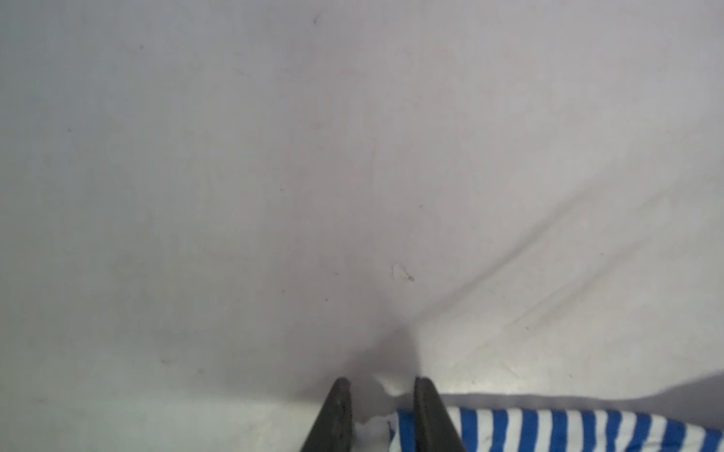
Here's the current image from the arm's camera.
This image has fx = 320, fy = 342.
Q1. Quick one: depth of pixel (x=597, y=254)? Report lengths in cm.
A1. Approx. 9.2 centimeters

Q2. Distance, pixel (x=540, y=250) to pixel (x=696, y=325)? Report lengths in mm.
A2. Approx. 58 millimeters

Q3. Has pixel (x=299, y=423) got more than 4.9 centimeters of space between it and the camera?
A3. Yep

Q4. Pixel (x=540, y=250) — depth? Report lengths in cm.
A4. Approx. 9.2 centimeters

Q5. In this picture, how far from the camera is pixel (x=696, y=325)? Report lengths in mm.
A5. Approx. 96 millimeters

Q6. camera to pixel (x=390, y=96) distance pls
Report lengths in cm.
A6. Approx. 8.5 centimeters

